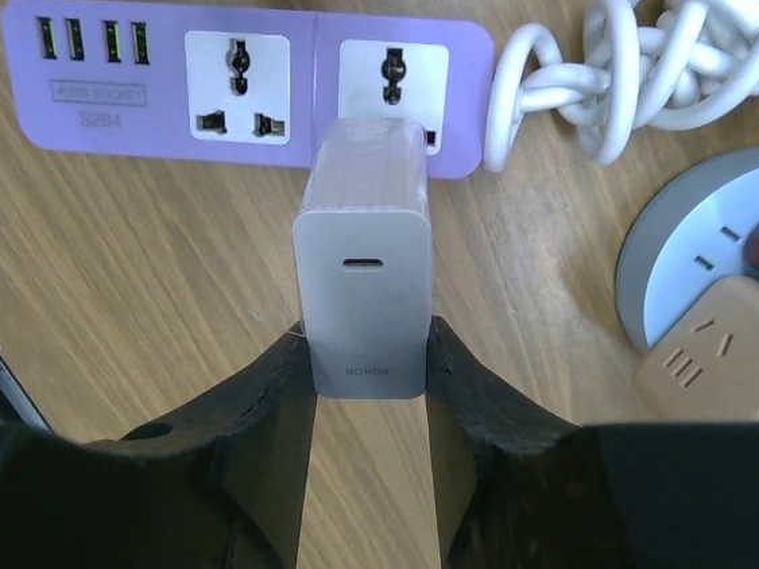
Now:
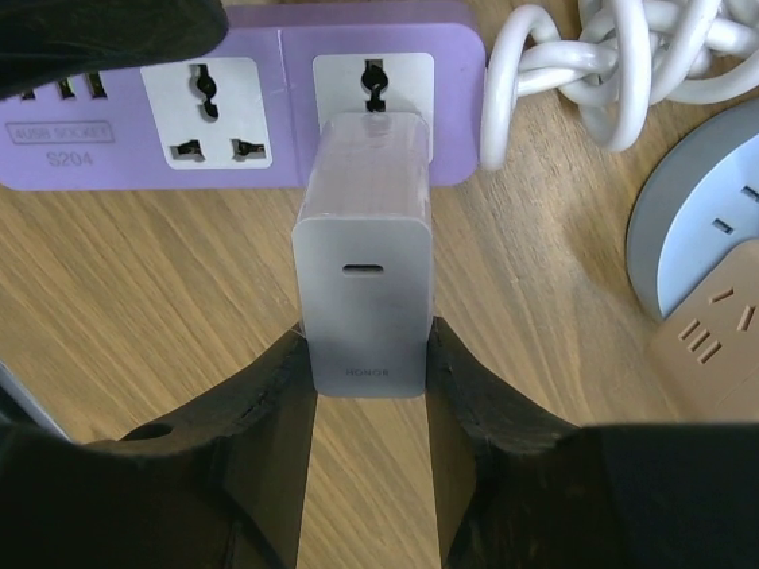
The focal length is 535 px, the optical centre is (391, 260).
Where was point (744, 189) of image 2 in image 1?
[723, 229]
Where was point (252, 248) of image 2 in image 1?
[264, 268]
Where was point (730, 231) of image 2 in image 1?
[710, 268]
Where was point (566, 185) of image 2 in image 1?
[561, 222]
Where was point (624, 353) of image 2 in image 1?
[614, 388]
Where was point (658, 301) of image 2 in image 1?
[645, 333]
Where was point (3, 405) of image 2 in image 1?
[5, 413]
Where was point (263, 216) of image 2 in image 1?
[277, 238]
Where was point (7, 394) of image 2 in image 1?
[11, 402]
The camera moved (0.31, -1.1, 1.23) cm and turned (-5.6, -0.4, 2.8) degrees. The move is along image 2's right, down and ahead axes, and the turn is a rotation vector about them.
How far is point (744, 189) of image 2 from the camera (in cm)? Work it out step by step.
In image 1: (723, 229)
Lens distortion: small
Corrected for the turn = (723, 229) rotated by (5.6, 0.4, -2.8) degrees = (729, 159)
Disparity in y = 159 - 189 = -30 px
Pixels from centre = 159 - 260 = -101 px
Depth = (focal length * move down - pixels from centre * move ahead) / disparity = (535 * (-1.1) - (-101) * 1.23) / (-30) = (-588.5 - (-124.23)) / (-30) = -464.27 / (-30) = 15.5 cm
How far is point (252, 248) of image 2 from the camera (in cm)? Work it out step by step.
In image 1: (264, 268)
Lens distortion: small
Corrected for the turn = (264, 268) rotated by (5.6, 0.4, -2.8) degrees = (267, 222)
Disparity in y = 222 - 248 = -26 px
Pixels from centre = 222 - 260 = -38 px
Depth = (focal length * move down - pixels from centre * move ahead) / disparity = (535 * (-1.1) - (-38) * 1.23) / (-26) = (-588.5 - (-46.74)) / (-26) = -541.76 / (-26) = 20.8 cm
